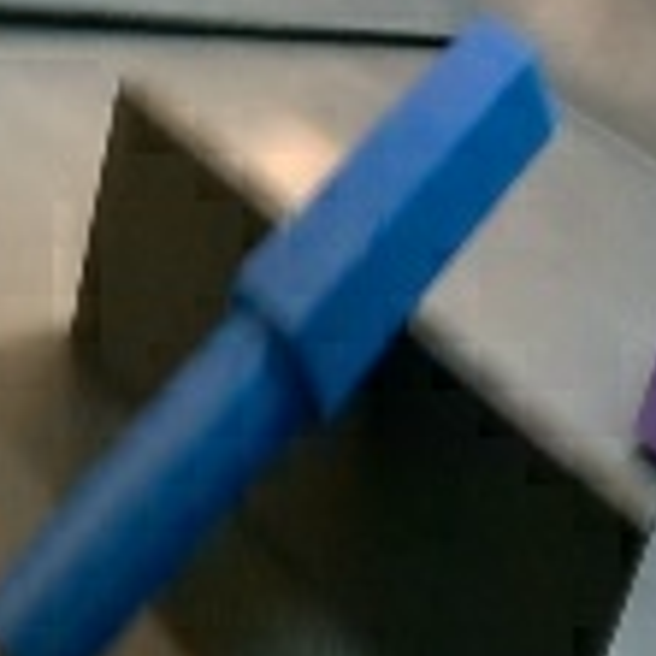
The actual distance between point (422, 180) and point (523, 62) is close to 25 mm.
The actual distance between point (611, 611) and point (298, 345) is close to 55 mm.
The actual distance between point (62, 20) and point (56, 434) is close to 216 mm.
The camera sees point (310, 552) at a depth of 168 mm.
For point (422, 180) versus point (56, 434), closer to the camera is point (422, 180).
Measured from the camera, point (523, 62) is 146 mm away.
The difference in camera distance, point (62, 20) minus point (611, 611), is 225 mm.
